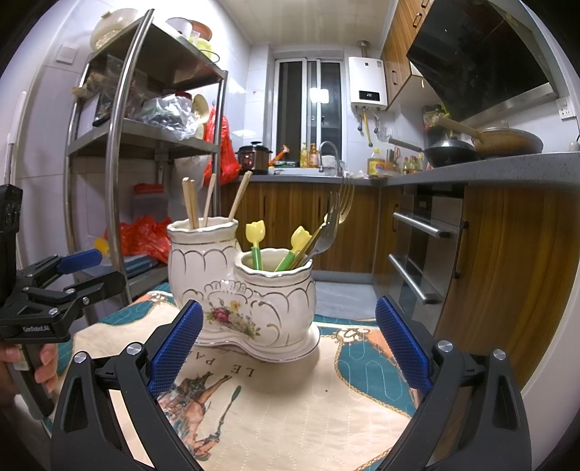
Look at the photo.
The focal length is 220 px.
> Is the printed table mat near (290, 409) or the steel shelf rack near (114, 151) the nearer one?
printed table mat
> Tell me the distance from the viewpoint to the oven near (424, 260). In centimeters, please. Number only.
70.0
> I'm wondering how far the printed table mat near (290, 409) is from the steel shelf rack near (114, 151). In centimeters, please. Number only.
60.6
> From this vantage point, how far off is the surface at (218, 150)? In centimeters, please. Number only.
89.1
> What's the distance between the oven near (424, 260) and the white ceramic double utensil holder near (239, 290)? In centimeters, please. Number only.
72.2
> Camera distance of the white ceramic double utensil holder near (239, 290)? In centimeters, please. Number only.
21.3
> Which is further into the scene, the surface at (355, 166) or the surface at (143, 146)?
surface at (355, 166)
